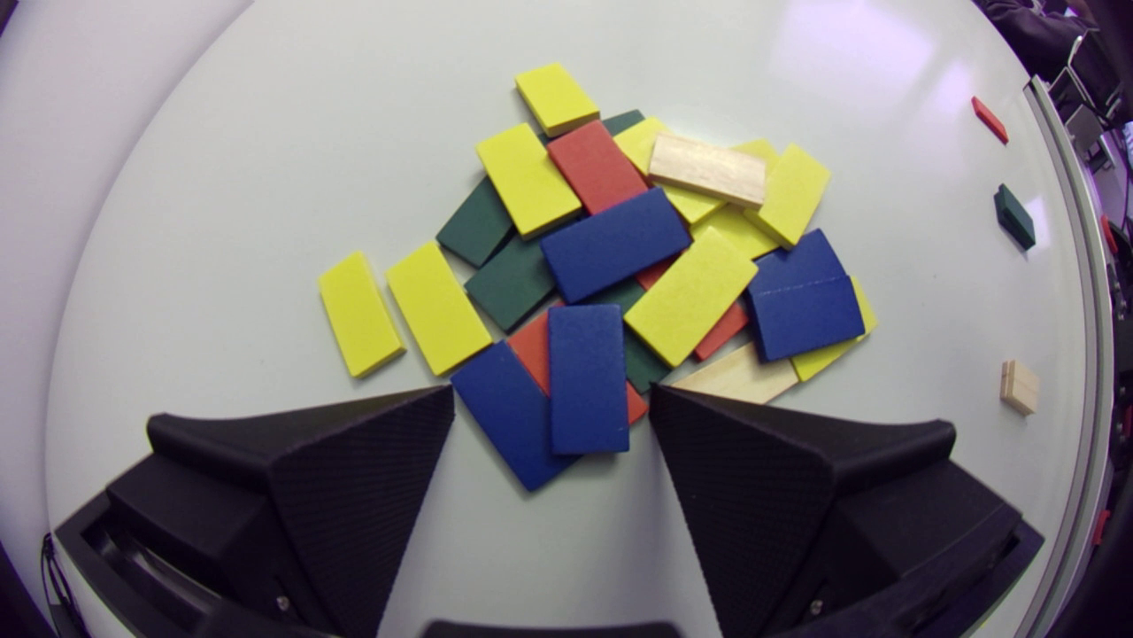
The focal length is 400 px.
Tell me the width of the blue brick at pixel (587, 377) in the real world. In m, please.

0.021 m.

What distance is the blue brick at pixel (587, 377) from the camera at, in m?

0.110 m.

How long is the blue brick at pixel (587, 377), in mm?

42 mm.

